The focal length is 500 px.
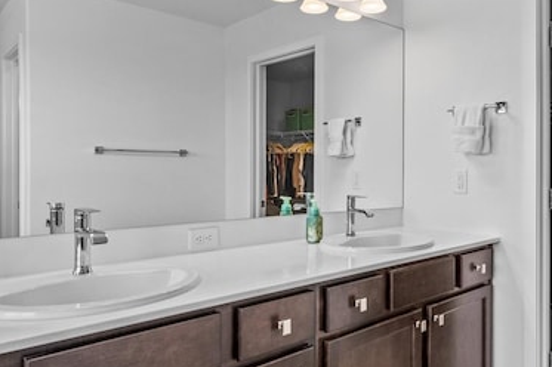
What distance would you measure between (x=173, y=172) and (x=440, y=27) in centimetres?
150

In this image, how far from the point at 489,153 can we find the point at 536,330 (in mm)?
809

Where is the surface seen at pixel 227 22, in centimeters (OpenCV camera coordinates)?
(-19, -65, 203)

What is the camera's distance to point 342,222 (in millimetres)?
2449

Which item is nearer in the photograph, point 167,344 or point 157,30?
point 167,344

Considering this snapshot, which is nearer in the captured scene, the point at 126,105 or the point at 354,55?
the point at 126,105

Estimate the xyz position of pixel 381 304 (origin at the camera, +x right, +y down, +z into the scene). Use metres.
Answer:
(0.37, 0.42, 1.74)

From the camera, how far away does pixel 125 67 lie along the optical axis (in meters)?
1.82

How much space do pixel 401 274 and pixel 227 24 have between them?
1196 millimetres

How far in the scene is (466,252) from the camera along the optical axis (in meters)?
2.06

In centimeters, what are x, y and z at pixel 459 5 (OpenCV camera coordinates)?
(90, -88, 233)

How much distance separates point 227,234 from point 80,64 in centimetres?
81

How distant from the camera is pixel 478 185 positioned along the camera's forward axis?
226 centimetres

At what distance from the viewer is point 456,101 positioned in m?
2.35

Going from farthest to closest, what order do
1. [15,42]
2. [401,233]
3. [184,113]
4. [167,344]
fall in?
[401,233]
[184,113]
[15,42]
[167,344]

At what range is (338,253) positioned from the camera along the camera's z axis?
6.23 feet

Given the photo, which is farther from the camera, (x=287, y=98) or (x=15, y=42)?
(x=287, y=98)

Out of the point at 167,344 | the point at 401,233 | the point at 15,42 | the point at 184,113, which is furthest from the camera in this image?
the point at 401,233

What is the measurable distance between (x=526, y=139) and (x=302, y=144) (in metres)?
1.01

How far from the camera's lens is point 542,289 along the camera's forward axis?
207 cm

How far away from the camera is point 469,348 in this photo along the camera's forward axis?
2.09 metres

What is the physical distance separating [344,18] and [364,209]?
0.96 metres

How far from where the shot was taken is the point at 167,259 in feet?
5.97
